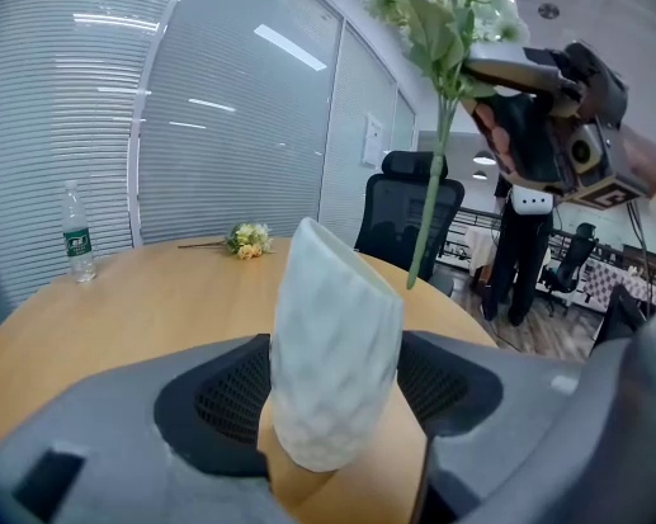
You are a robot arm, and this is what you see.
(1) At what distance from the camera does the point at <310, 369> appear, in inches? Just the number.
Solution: 2.7
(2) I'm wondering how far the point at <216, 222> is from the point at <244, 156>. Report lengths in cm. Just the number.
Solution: 35.1
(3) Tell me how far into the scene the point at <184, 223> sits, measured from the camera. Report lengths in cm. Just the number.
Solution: 71.6
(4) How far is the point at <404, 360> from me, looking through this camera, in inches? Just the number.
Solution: 3.3
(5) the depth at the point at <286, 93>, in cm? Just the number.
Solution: 82.7
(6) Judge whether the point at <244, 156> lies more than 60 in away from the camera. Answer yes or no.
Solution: No
